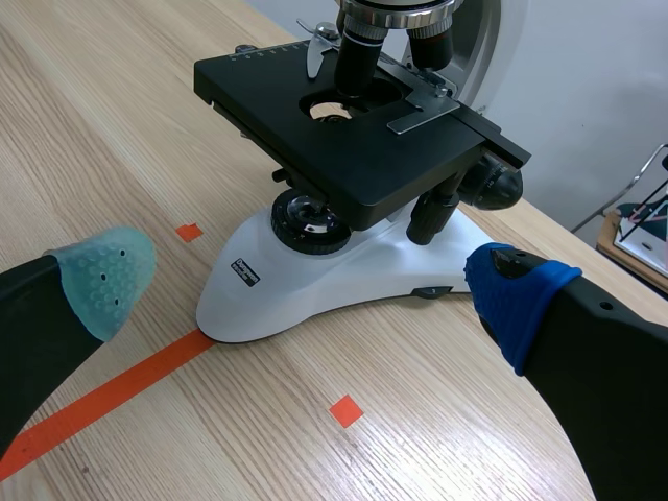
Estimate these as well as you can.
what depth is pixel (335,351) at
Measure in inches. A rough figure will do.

13 in

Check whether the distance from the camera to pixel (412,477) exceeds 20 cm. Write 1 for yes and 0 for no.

1

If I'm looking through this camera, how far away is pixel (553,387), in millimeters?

86 mm

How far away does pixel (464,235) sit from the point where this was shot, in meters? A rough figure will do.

0.39 m

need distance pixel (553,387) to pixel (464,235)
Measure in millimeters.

314 mm

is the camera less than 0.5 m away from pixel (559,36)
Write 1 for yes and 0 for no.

0

